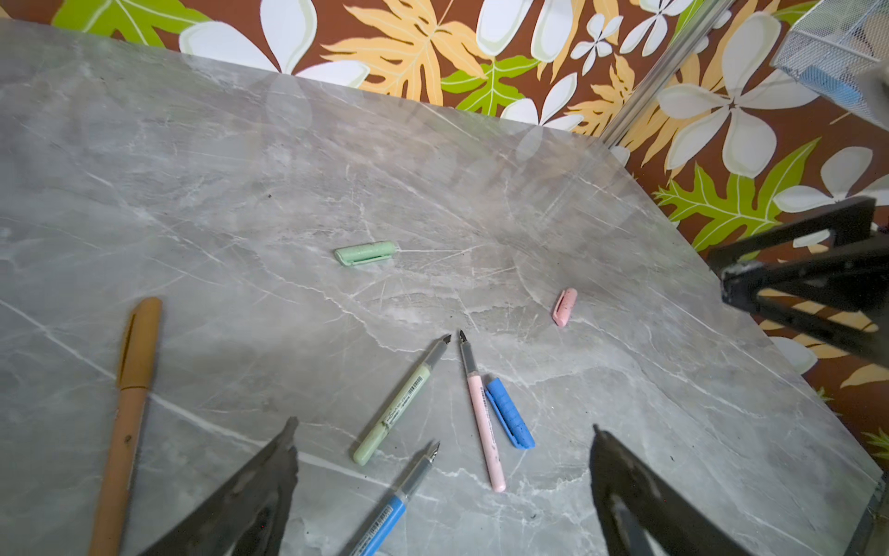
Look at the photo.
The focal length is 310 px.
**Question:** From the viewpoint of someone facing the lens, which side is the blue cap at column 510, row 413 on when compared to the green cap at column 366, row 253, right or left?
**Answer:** Left

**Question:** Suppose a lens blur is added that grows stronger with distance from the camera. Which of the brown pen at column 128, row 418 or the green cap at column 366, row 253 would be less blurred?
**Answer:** The brown pen

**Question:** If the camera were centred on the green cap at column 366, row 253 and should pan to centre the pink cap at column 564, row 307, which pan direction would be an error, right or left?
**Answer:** Left

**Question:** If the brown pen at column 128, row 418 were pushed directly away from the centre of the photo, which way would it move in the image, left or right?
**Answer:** Left

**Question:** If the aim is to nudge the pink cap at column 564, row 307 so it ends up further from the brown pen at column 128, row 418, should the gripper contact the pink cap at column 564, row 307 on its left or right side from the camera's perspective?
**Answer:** Left

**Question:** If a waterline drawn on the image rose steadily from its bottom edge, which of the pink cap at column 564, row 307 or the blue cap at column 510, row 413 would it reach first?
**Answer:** The blue cap

